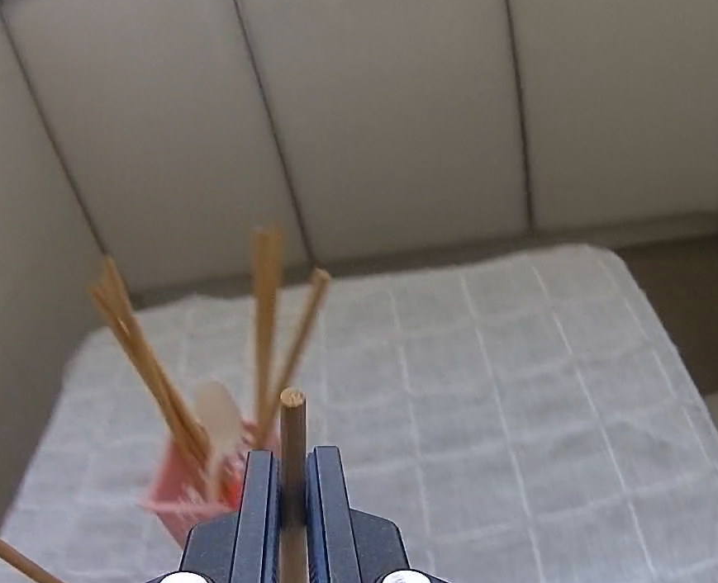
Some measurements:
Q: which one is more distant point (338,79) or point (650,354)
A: point (338,79)
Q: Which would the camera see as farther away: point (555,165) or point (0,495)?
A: point (555,165)
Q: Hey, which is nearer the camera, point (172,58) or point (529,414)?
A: point (529,414)
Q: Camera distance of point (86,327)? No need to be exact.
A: about 98 centimeters
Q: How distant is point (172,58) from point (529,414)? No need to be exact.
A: about 73 centimeters
